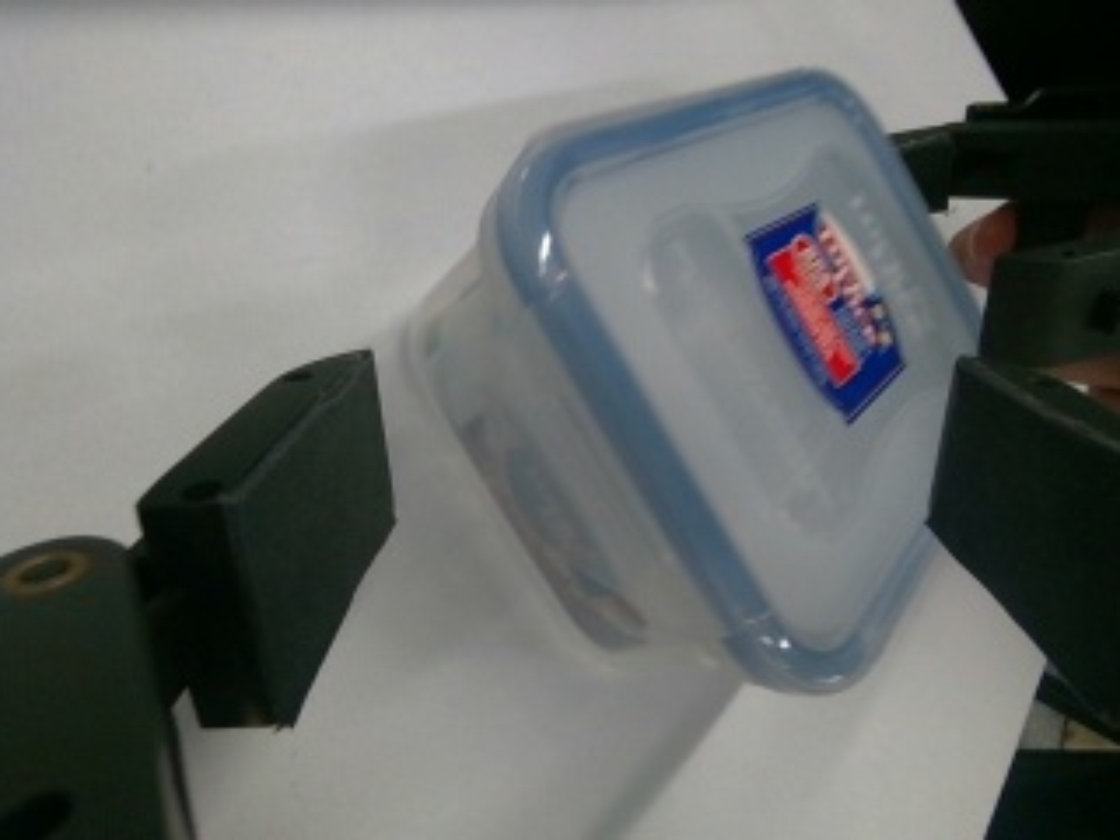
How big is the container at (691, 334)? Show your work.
Physical size ≈ 9.2 cm
Opposite edges: (570, 125), (887, 633)
Size in pixels = √((887 − 570)² + (633 − 125)²) = 599 px
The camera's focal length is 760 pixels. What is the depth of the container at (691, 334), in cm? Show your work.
Distance from the camera = focal length × physical size ÷ size in pixels = 760 × 9.2 ÷ 599 = 11.7 cm
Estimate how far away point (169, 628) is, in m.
0.068
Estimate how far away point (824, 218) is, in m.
0.146
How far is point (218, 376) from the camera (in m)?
0.118
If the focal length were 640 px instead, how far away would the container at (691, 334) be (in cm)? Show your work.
Distance from the camera = focal length × physical size ÷ size in pixels = 640 × 9.2 ÷ 599 = 9.8 cm
